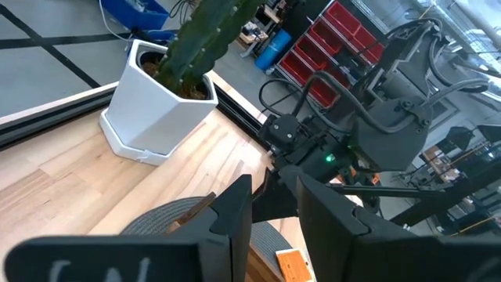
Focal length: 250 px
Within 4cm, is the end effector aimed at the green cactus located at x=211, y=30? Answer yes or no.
no
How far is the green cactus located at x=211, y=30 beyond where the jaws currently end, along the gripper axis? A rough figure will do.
~23cm
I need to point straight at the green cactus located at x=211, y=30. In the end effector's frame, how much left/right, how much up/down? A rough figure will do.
6cm left; 8cm up
